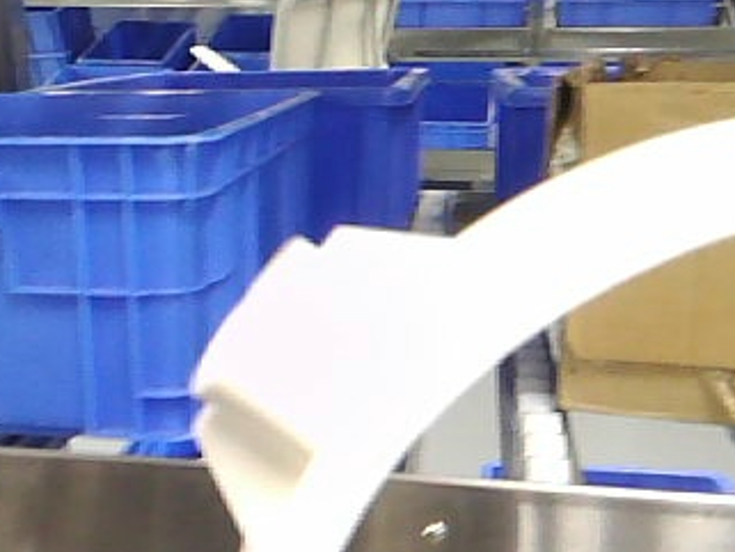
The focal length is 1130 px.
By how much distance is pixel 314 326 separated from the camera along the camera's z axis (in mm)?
104

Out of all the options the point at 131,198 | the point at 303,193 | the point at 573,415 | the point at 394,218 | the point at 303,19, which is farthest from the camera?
the point at 303,19

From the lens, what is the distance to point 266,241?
0.77 metres

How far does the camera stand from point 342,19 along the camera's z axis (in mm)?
2932

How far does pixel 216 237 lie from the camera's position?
0.62m

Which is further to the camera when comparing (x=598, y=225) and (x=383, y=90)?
(x=383, y=90)

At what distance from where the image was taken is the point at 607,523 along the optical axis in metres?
0.51

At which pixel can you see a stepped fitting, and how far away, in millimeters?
[291, 369], 103 millimeters

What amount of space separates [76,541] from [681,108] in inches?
15.75

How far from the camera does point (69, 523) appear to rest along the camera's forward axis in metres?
0.53

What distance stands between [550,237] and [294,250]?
0.100 feet

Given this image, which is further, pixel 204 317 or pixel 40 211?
pixel 204 317

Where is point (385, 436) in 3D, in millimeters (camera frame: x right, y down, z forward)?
(2, 13, 94)

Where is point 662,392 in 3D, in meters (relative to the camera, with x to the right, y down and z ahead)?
(0.173, 0.070, 0.685)

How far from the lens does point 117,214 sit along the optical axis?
21.92 inches

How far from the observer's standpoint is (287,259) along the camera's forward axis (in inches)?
4.69

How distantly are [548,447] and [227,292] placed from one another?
0.674 feet

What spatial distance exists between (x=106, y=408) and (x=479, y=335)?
0.51 meters
